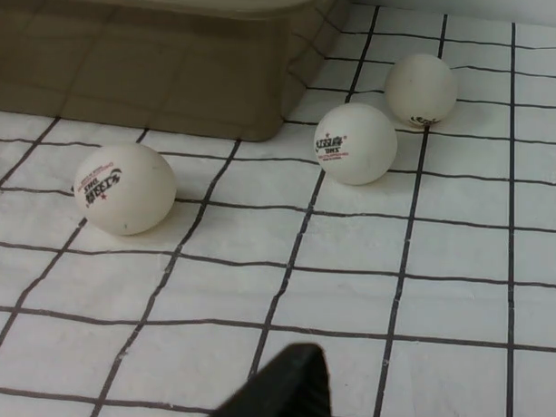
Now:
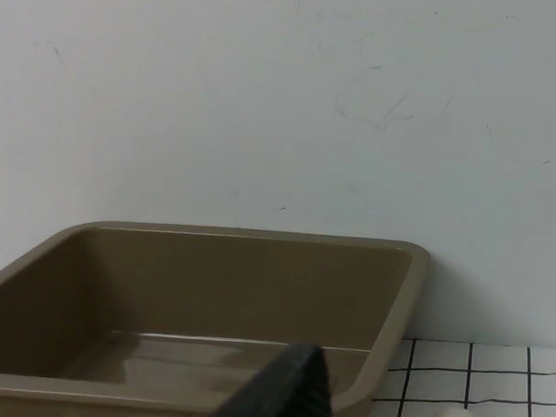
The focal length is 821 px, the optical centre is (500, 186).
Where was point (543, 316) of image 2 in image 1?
out of view
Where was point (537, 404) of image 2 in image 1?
[521, 74]
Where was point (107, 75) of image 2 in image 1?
out of view
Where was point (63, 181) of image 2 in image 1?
out of view
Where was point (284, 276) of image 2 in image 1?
out of view
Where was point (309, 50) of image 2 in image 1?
out of view
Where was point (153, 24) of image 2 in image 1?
out of view
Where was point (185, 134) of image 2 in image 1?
out of view
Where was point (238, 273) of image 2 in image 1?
out of view
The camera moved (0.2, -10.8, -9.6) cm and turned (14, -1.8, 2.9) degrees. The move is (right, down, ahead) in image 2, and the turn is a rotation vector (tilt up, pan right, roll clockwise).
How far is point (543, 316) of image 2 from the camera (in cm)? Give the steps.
Same point in image 1: out of view, so can't triangulate
Estimated depth ~ 67.9 cm
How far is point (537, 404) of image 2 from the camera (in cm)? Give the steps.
Same point in image 1: (521, 74)
Lens distortion: small
With the camera's turn undone = (521, 74) rotated by (-14, 1.8, -2.9) degrees = (546, 274)
Disparity in y = 274 - 404 = -130 px
Pixels from centre = 274 - 186 = 88 px
Depth = (focal length * move down - pixels from centre * move ahead) / disparity = (821 * (-10.8) - 88 * (-9.6)) / (-130) = (-8866.8 - (-844.8)) / (-130) = -8022 / (-130) = 61.7 cm
